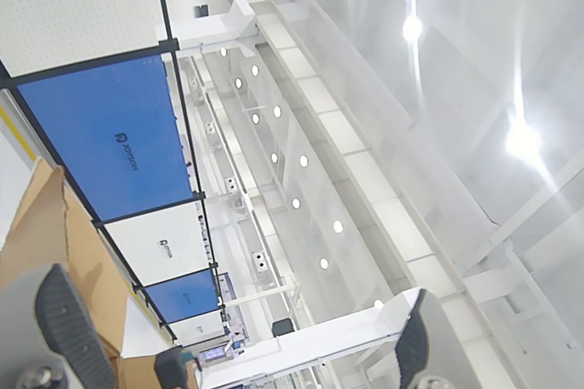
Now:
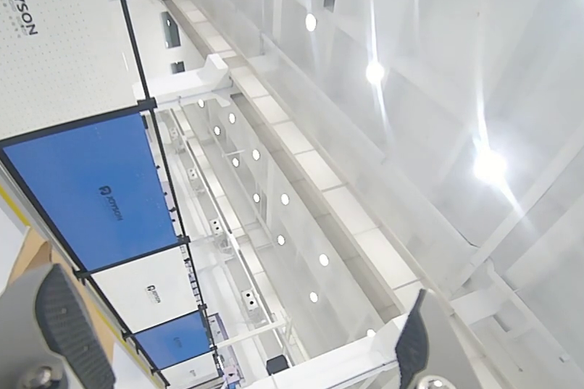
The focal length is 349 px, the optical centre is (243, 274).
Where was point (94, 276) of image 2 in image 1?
[107, 226]
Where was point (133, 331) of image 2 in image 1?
[144, 284]
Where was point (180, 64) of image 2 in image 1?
[203, 8]
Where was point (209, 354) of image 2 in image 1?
[216, 312]
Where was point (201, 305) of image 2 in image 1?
[212, 263]
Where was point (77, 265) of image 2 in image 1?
[90, 214]
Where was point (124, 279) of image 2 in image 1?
[137, 232]
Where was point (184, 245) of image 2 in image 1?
[199, 202]
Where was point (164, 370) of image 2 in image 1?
[172, 324]
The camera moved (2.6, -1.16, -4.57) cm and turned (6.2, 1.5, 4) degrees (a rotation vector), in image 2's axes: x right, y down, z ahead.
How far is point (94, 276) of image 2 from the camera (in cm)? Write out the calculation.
Same point in image 1: (107, 226)
Lens distortion: small
Corrected for the turn = (107, 226) rotated by (-6.2, -1.5, -4) degrees = (96, 274)
Shift in x = 96 − 94 = 2 px, too small to triangulate
Estimated depth ≈ 346.9 cm
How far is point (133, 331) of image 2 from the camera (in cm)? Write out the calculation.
Same point in image 1: (144, 284)
Lens distortion: small
Corrected for the turn = (144, 284) rotated by (-6.2, -1.5, -4) degrees = (135, 330)
Shift in x = 135 − 133 = 2 px, too small to triangulate
Estimated depth ≈ 438.7 cm
